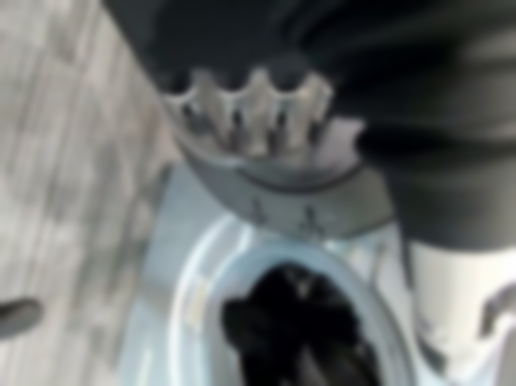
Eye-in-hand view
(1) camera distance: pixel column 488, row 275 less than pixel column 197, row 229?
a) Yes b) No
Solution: a
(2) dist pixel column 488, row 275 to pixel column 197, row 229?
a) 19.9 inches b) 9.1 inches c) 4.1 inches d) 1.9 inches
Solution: a
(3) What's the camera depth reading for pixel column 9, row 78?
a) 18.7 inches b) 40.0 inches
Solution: a
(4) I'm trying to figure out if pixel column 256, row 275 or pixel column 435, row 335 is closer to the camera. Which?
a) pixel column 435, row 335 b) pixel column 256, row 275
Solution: a
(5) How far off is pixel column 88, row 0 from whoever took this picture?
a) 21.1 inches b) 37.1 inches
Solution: a
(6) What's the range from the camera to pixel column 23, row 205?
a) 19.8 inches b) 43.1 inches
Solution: a
